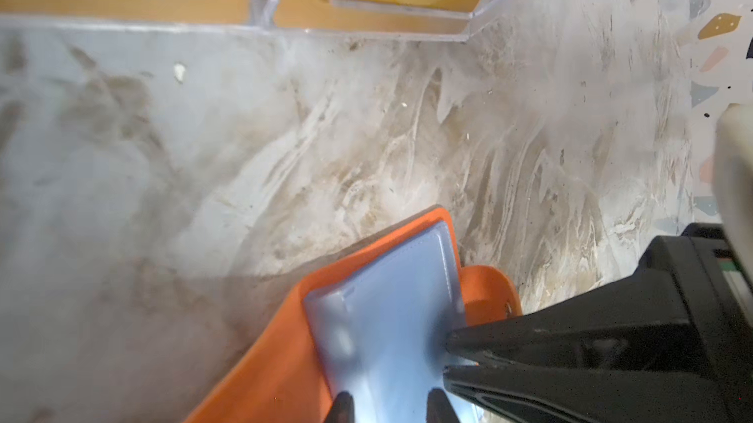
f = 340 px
wrist-cam gripper alignment to the sleeves at [384, 311]: left 1 mm; up 8 mm
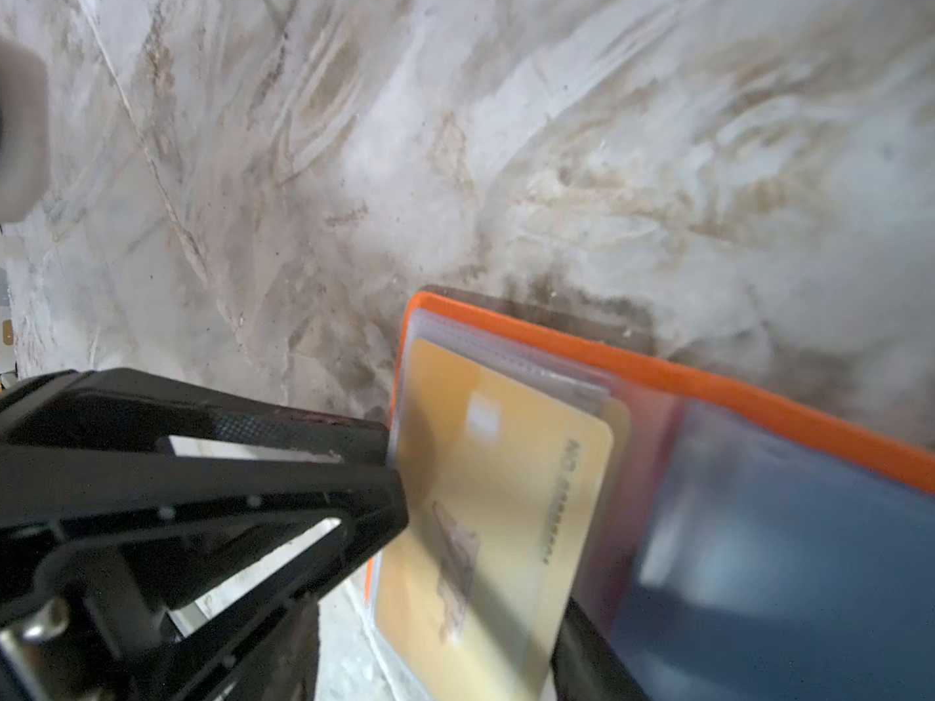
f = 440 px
wrist-cam gripper alignment to the gold card: right 14 mm; up 20 mm
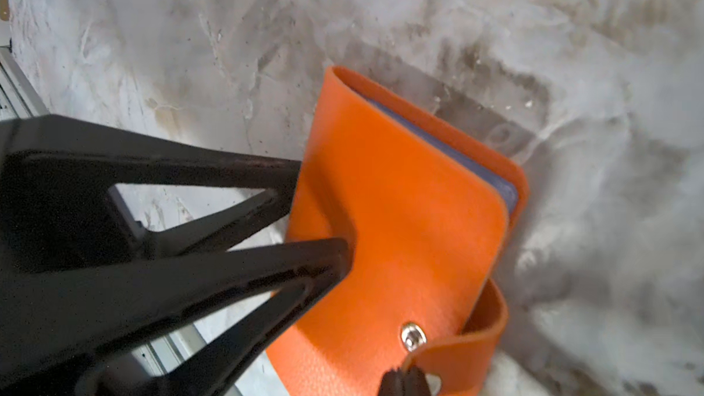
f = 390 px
wrist-cam gripper alignment to the snap strap at [463, 367]: right 16 mm; up 0 mm
